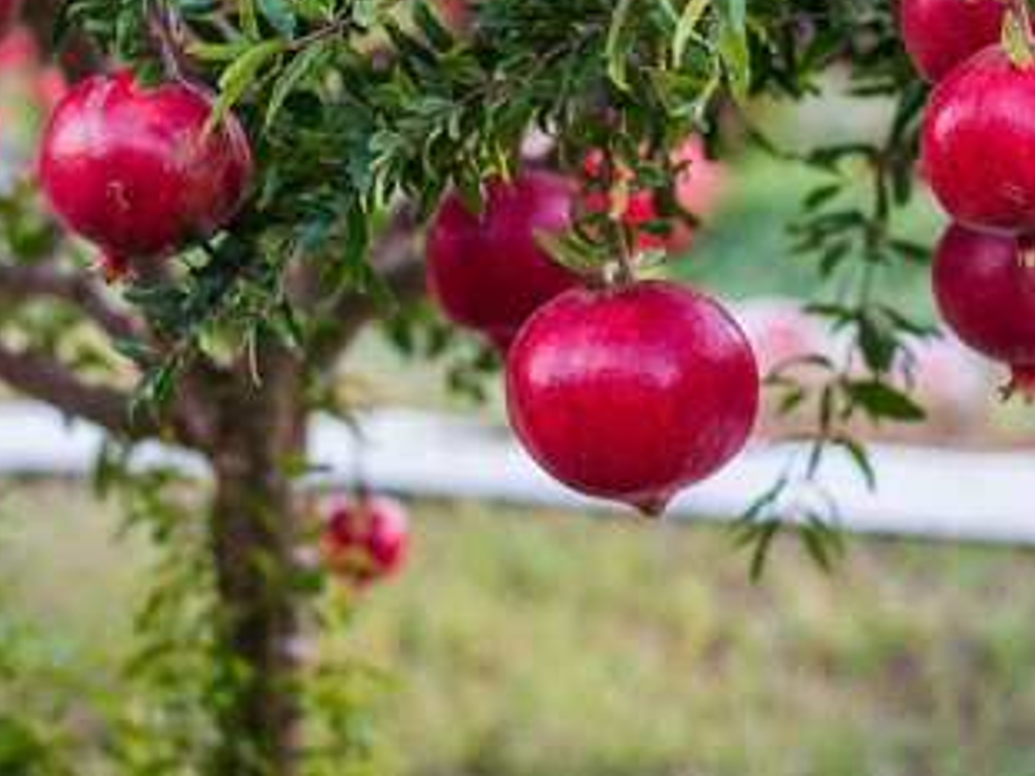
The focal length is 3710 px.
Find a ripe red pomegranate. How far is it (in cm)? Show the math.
Position in the image: (633, 391)
Edges: (507, 391), (757, 391)
Size in pixels = 757 - 507 = 250 px
Real size ≈ 9.0 cm
Depth = focal length · real size / size in pixels = 3710 · 9.0 / 250 = 133.6 cm
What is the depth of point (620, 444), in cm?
133.3
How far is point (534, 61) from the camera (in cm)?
130.1
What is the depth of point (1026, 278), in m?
1.370
